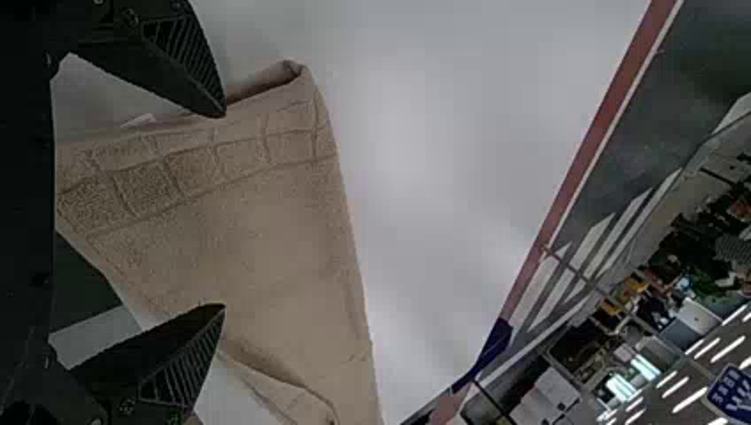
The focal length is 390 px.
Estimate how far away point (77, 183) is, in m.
0.20
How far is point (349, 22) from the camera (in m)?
0.24
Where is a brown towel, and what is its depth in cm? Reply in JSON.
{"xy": [202, 204], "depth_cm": 25.0}
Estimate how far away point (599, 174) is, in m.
3.38
